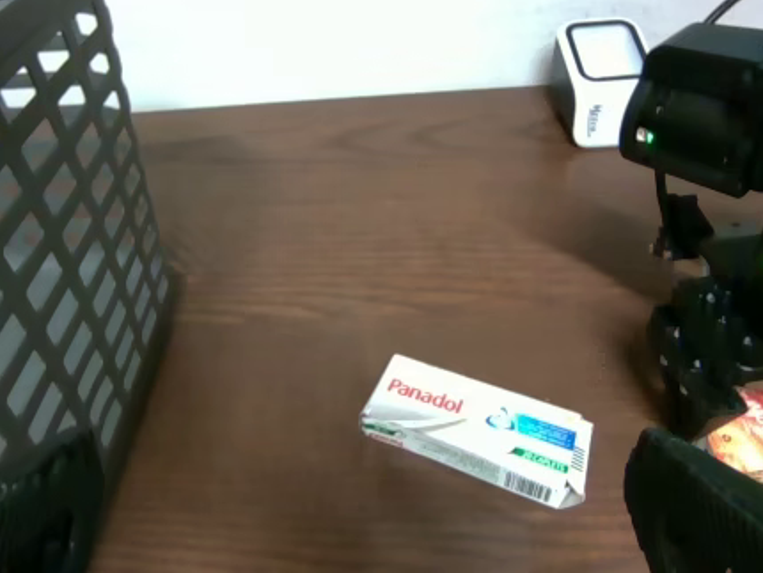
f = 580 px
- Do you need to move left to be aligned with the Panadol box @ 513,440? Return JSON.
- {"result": false}
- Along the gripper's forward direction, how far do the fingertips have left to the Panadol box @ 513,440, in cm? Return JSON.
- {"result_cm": 18}
